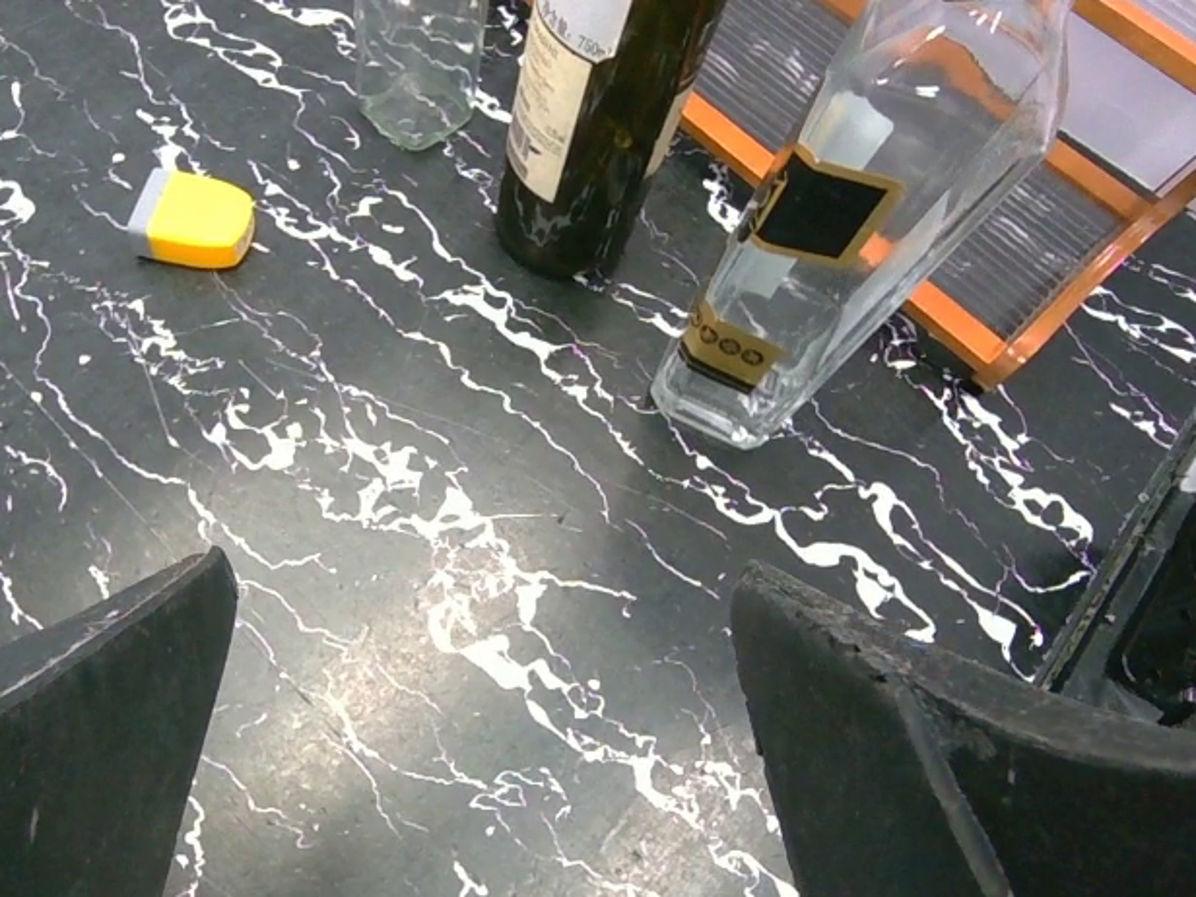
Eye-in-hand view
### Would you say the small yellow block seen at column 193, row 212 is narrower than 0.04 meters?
no

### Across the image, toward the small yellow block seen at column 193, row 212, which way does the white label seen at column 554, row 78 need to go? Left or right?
left

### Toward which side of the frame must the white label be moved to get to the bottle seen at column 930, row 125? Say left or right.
right

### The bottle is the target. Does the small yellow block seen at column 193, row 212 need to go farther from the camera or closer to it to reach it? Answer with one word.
closer

